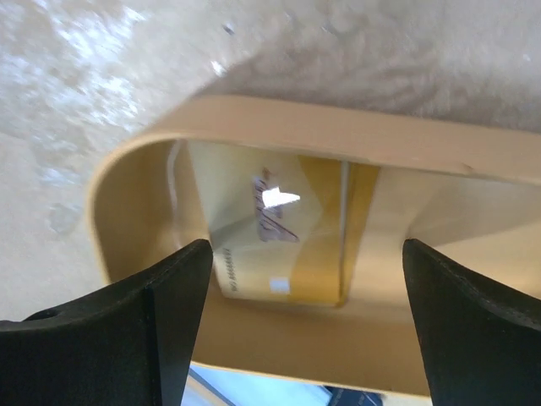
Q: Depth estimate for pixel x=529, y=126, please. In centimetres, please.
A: 11.8 cm, roughly.
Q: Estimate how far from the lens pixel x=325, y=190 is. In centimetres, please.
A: 12.9 cm, roughly.
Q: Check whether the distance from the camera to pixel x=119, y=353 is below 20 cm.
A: Yes.
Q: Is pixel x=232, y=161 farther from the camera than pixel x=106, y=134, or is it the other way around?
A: I think pixel x=106, y=134.
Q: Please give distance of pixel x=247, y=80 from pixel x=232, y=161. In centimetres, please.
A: Estimated: 2.9 cm.
